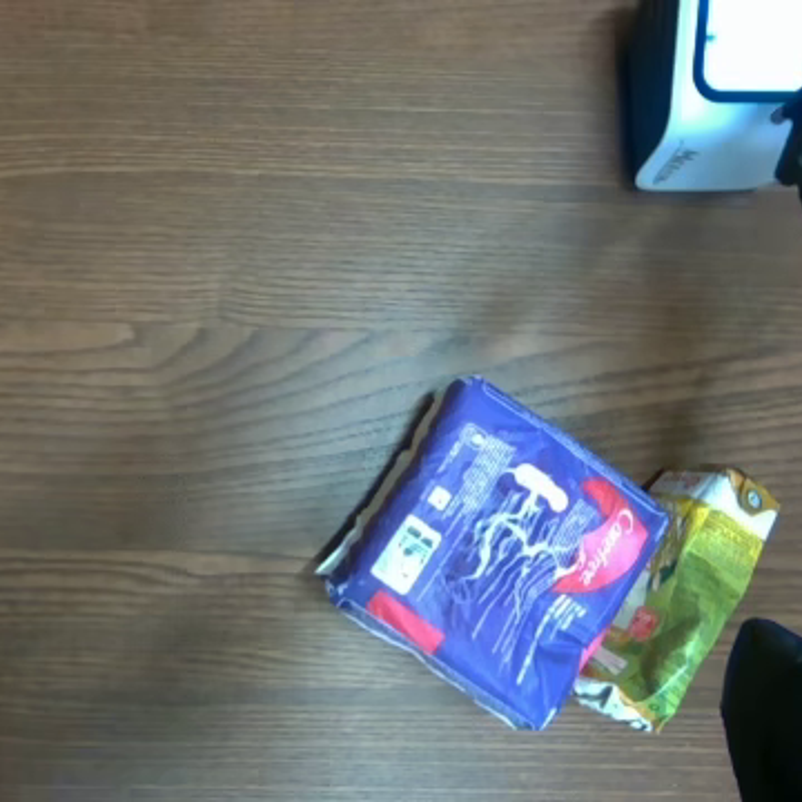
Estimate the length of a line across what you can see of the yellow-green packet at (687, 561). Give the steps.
Real size ≈ 13.4 cm
Opposite edges: (620, 721), (727, 469)
Size in pixels = √((727 - 620)² + (721 - 469)²) = 274 px
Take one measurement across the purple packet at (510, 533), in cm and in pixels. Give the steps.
Real size ≈ 12.6 cm
Opposite edges: (425, 661), (572, 441)
Size in pixels = √((572 - 425)² + (661 - 441)²) = 265 px
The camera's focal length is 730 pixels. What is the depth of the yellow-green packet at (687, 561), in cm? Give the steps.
Depth = focal length · real size / size in pixels = 730 · 13.4 / 274 = 35.7 cm
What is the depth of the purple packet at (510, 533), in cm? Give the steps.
Depth = focal length · real size / size in pixels = 730 · 12.6 / 265 = 34.7 cm
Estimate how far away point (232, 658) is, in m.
0.385
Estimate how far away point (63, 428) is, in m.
0.393
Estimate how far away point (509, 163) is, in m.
0.427
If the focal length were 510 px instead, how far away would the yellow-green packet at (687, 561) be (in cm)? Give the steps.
Depth = focal length · real size / size in pixels = 510 · 13.4 / 274 = 24.9 cm
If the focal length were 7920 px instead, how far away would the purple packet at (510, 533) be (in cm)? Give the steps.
Depth = focal length · real size / size in pixels = 7920 · 12.6 / 265 = 376.6 cm
